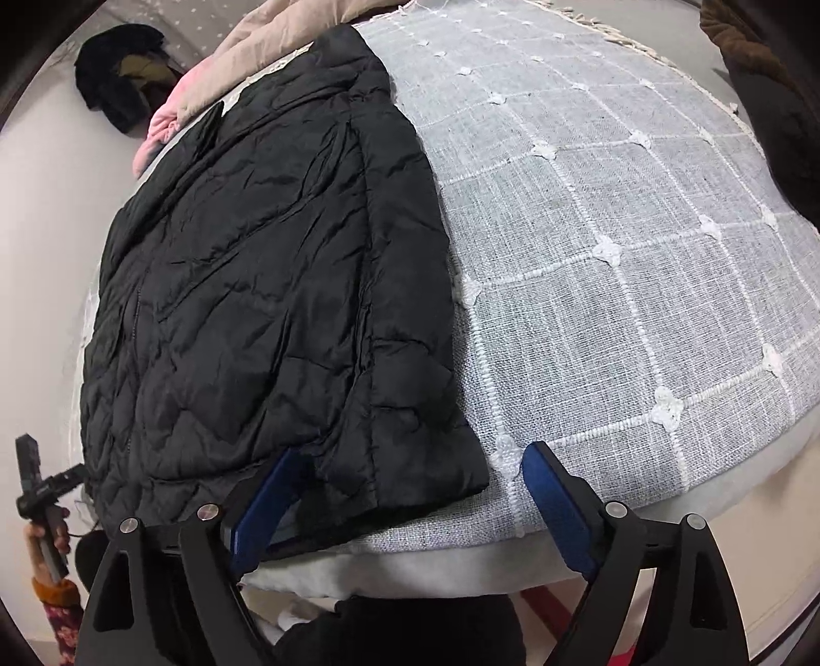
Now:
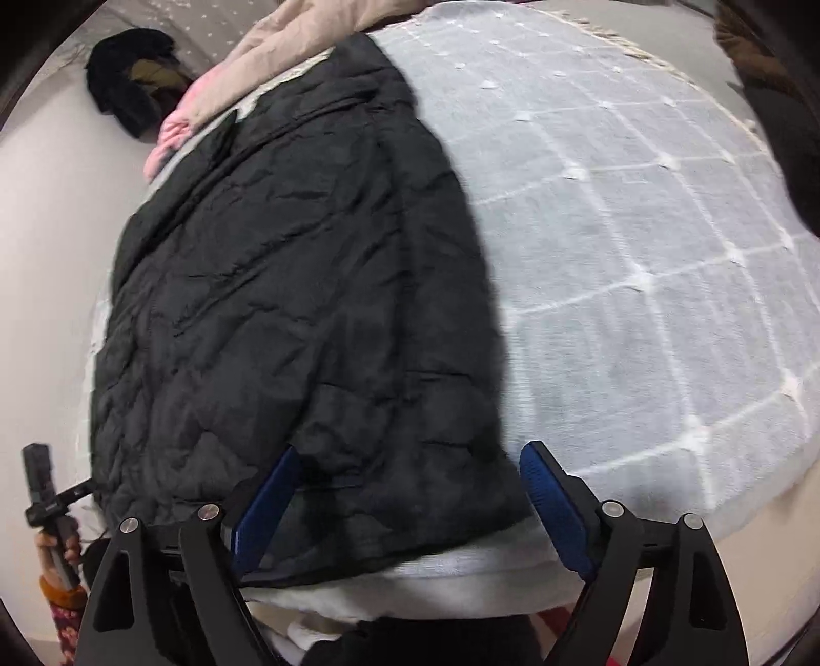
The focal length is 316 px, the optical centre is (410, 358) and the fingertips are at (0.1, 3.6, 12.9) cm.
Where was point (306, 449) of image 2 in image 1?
[272, 421]
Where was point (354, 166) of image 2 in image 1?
[327, 151]
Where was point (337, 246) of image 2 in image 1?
[306, 227]
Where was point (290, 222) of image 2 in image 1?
[265, 207]
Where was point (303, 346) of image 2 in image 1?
[270, 321]
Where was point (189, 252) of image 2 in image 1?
[173, 240]
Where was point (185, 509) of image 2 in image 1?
[166, 489]
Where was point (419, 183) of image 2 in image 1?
[386, 164]
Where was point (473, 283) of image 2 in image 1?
[433, 256]
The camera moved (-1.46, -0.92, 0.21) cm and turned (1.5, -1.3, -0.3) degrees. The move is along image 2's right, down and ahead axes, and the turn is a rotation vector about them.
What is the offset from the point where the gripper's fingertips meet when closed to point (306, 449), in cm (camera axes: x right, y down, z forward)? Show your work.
In image 1: (272, 421)
Lens distortion: too large to triangulate
Estimated depth: about 13.5 cm
Right of the camera: about -4.7 cm
Down from the camera: about 4.2 cm
Offset = (right, down, depth) - fingertips = (-4.7, 4.2, 13.5) - (0.1, 3.6, 12.9) = (-4.8, 0.6, 0.6) cm
Between the fingers? maybe
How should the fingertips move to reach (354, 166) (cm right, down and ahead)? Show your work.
In image 1: (327, 151)
Lens distortion: too large to triangulate
Estimated depth: about 17.7 cm
Right of the camera: about -3.6 cm
Down from the camera: about -12.5 cm
Offset = (right, down, depth) - fingertips = (-3.6, -12.5, 17.7) - (0.1, 3.6, 12.9) = (-3.7, -16.1, 4.8) cm
Between the fingers? no
